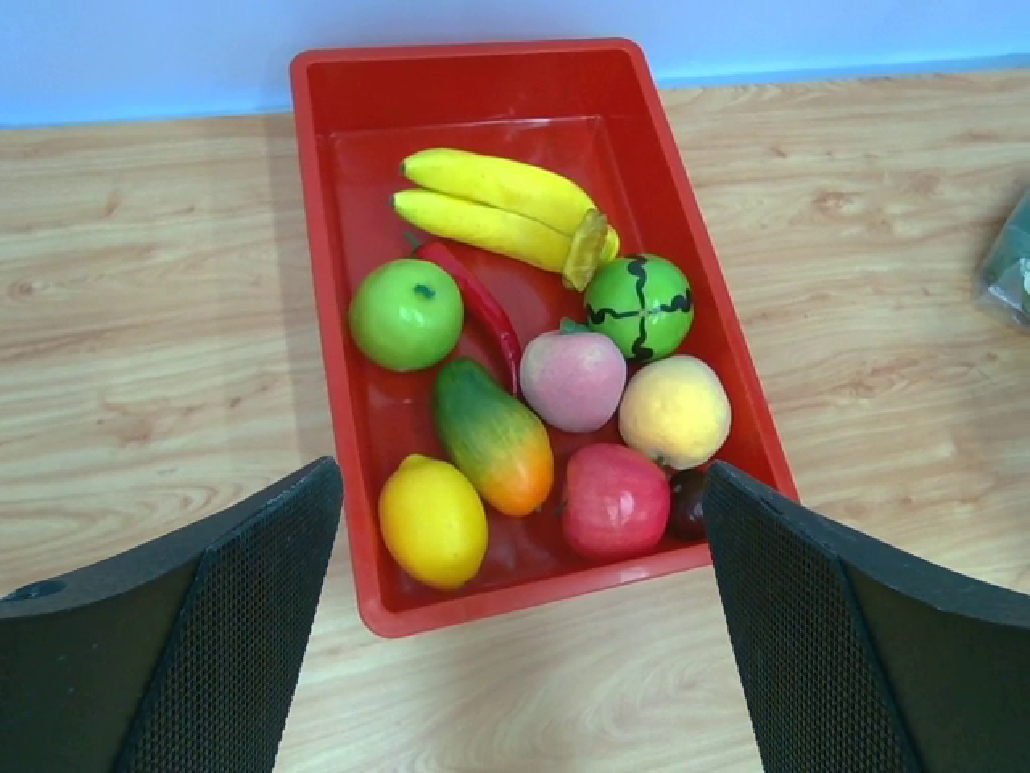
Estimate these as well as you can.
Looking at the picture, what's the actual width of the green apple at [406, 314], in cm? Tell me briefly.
Best guess: 8.2 centimeters.
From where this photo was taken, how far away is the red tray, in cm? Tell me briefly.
57.6 centimeters, roughly.
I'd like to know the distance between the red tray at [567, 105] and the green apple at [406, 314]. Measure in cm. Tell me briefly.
Looks like 28.6 centimeters.
